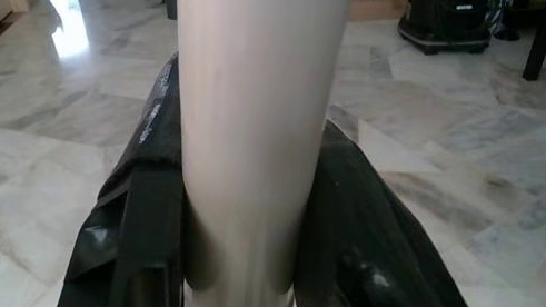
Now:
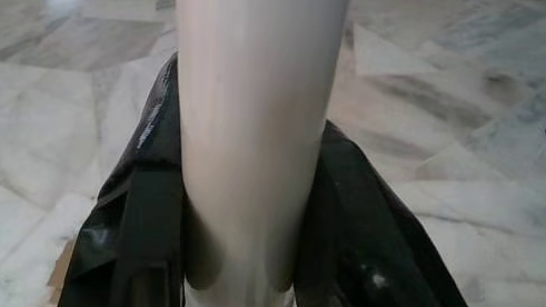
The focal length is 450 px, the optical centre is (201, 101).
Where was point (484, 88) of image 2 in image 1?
[485, 191]
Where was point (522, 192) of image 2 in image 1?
[526, 302]
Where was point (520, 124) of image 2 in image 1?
[522, 230]
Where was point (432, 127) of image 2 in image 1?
[434, 227]
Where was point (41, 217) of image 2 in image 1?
[43, 292]
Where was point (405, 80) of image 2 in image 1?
[408, 178]
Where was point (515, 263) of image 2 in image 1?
out of view
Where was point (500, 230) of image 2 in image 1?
out of view
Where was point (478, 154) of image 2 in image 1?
[481, 258]
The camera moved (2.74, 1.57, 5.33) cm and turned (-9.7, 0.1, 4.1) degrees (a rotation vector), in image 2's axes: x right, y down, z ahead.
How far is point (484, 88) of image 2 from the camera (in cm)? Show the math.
Match in image 1: (485, 191)
Lens distortion: small
Corrected for the turn = (485, 191) rotated by (9.7, -0.1, -4.1) degrees = (482, 94)
Disparity in y = 94 - 88 = 6 px, too small to triangulate
Depth: about 107.3 cm
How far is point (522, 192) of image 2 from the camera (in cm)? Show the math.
Match in image 1: (526, 302)
Lens distortion: small
Corrected for the turn = (526, 302) rotated by (9.7, -0.1, -4.1) degrees = (518, 194)
Disparity in x = 518 - 522 = -4 px, too small to triangulate
Depth: about 87.0 cm
